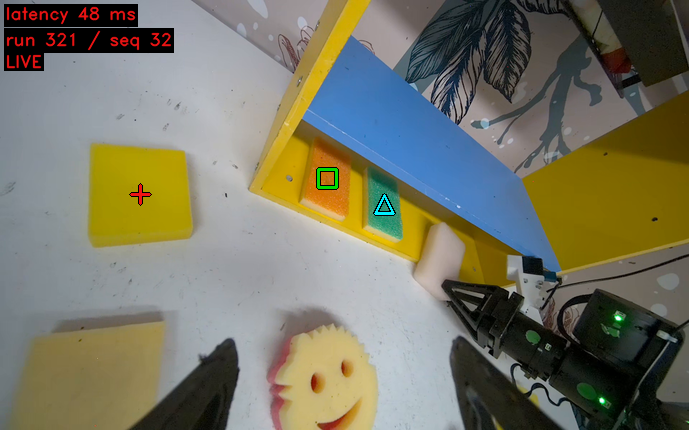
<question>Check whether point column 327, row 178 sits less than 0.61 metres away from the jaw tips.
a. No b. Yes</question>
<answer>b</answer>
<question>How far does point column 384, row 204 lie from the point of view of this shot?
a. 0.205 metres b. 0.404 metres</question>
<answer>b</answer>
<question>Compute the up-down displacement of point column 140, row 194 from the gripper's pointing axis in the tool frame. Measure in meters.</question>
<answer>Up 0.002 metres</answer>
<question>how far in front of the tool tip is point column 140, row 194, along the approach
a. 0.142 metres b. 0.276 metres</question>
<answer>a</answer>
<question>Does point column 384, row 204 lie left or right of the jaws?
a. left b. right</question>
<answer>b</answer>
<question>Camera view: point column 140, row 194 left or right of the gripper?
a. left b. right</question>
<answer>a</answer>
